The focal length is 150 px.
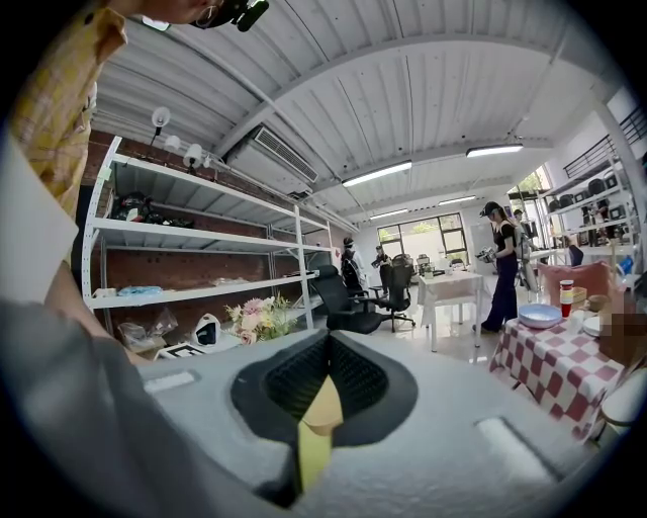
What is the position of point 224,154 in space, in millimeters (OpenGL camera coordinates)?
(-1489, 1512, -1789)

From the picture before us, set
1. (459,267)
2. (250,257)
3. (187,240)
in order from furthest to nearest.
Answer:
(459,267), (250,257), (187,240)

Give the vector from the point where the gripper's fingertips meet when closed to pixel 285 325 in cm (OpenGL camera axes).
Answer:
(-9.5, -12.5, -26.0)

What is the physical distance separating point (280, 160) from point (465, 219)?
6342mm

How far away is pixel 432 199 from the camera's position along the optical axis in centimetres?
412.0

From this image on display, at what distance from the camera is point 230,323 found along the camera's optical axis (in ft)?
5.067

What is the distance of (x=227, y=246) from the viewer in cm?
151.9

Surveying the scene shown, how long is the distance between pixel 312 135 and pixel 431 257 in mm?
5514

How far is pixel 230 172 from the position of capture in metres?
1.889

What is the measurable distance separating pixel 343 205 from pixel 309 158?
2.516m

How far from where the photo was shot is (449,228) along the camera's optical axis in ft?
15.686

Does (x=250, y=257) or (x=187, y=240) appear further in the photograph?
(x=250, y=257)

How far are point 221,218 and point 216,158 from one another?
914 mm

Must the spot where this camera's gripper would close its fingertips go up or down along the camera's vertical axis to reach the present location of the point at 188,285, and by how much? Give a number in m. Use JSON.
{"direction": "down", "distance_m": 0.276}

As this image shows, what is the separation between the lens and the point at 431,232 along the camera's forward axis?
4940 mm

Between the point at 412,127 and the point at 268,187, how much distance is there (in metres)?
2.648

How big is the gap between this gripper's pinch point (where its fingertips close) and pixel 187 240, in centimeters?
147.6

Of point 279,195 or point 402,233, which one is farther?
point 402,233

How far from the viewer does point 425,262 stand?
5.081m

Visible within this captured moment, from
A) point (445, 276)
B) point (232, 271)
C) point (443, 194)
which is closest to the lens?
point (445, 276)

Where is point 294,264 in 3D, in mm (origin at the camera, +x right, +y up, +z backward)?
(-613, -170, -3027)

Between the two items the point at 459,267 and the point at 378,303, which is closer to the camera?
the point at 378,303

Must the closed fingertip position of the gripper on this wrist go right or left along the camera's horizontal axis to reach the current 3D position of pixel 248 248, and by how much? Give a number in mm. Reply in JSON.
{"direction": "left", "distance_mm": 958}

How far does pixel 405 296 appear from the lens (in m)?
2.236

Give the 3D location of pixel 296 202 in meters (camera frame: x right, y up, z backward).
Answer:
(-0.646, 1.205, -3.330)

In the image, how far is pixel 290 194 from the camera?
3186 mm

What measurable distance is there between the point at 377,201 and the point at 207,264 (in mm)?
4761
